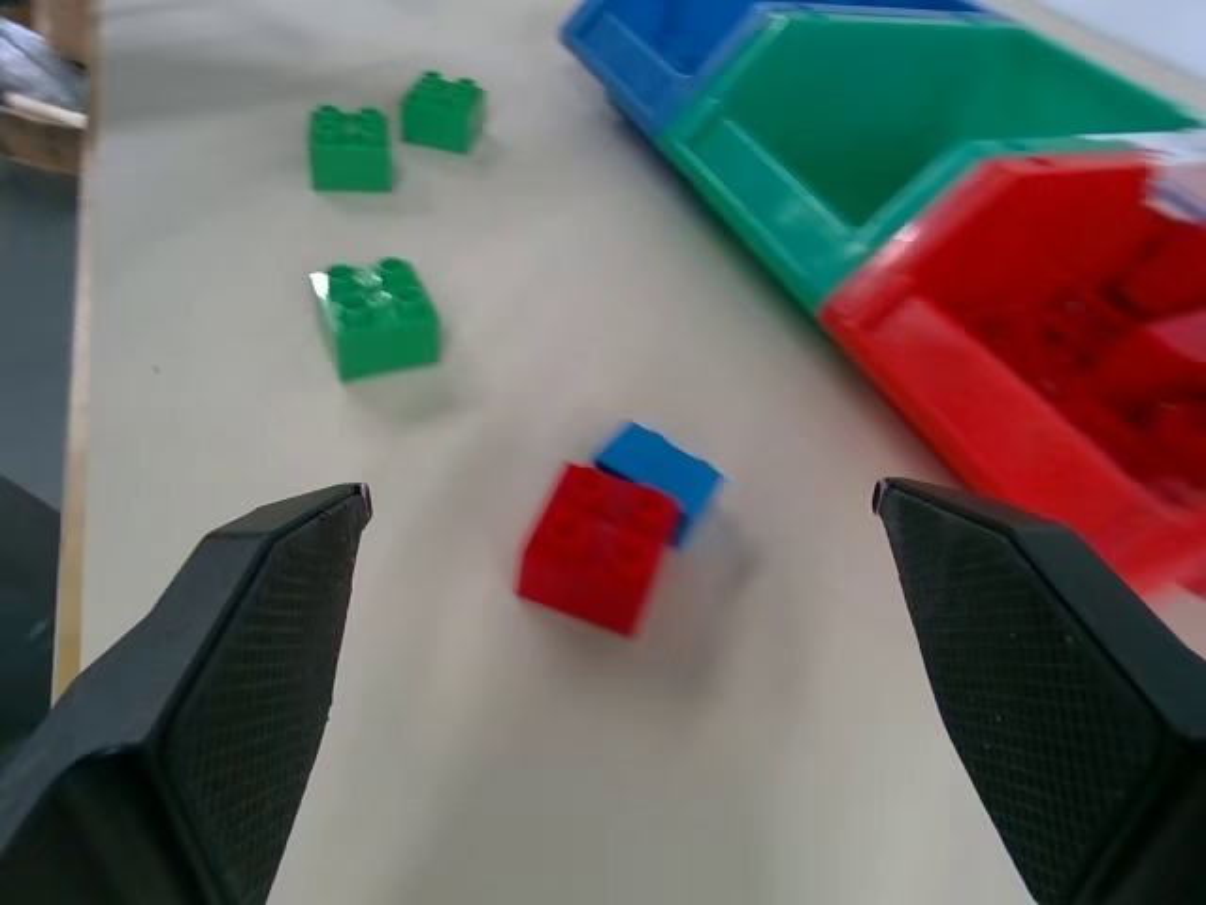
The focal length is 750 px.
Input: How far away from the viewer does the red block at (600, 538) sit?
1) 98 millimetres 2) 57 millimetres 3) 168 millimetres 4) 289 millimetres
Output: 3
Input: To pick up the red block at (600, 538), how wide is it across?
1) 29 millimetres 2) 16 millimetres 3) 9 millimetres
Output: 1
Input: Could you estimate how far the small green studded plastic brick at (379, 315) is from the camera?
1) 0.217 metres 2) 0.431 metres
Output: 1
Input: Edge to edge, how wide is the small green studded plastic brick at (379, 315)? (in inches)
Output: 1.2 inches
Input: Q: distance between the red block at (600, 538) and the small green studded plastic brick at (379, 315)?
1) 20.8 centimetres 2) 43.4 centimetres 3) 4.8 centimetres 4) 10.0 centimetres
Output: 4
